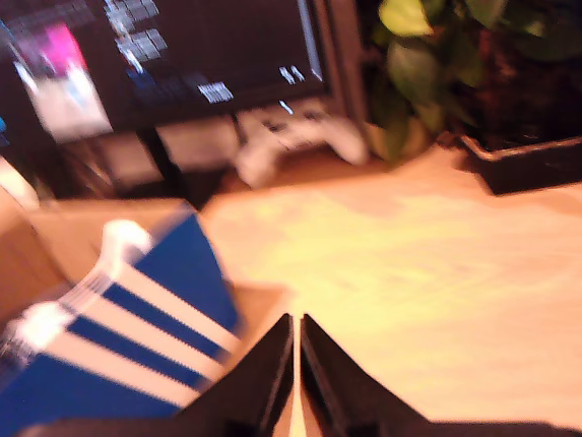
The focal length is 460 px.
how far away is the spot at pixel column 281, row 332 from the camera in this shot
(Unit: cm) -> About 11.5 cm
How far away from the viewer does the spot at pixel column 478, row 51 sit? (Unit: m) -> About 0.391 m
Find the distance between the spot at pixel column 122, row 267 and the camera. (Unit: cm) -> About 25.8 cm
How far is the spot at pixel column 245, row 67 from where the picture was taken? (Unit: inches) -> About 17.1 in
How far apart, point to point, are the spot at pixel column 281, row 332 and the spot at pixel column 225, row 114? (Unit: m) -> About 0.379 m
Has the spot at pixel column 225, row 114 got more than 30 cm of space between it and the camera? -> Yes
